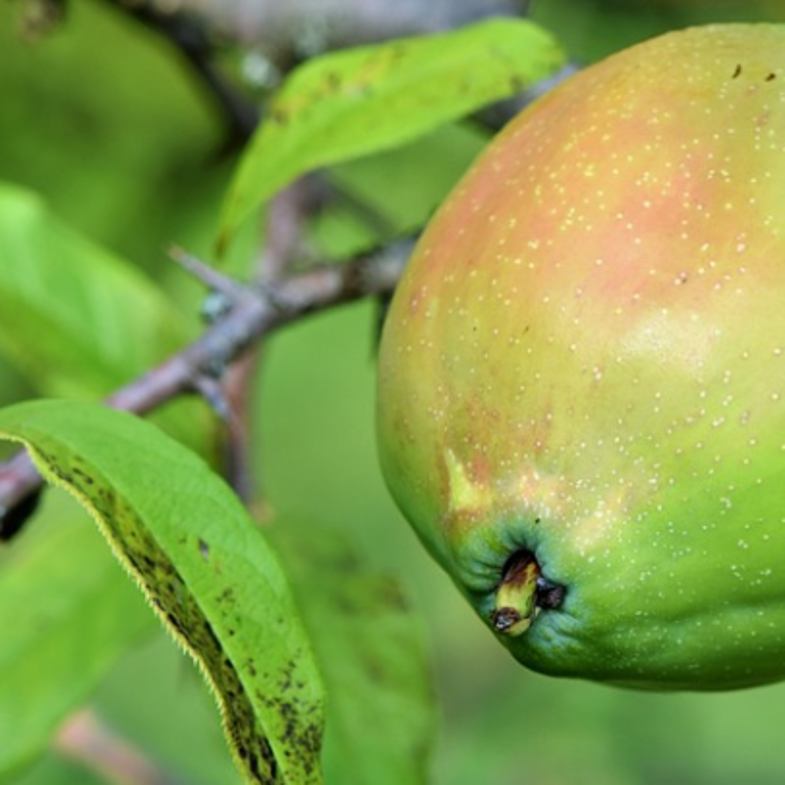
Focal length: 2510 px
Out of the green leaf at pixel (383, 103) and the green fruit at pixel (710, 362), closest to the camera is the green fruit.
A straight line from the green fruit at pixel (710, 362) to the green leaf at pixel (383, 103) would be 7.6 cm long.
